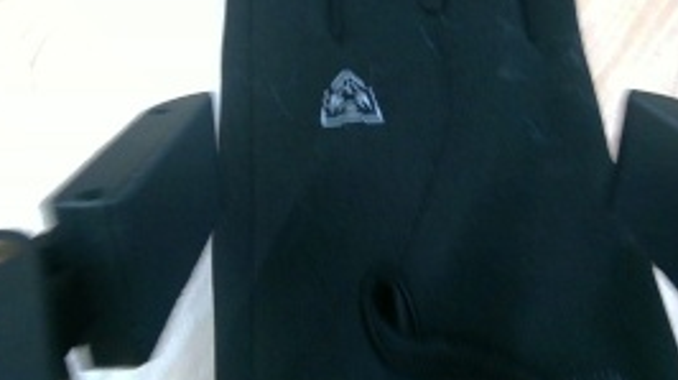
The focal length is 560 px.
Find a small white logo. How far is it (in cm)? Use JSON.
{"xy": [350, 105], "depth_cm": 15.5}
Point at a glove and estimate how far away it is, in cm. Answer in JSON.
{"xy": [439, 309], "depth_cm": 12.3}
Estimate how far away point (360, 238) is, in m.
0.133
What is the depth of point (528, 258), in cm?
13.1
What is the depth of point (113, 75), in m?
0.167
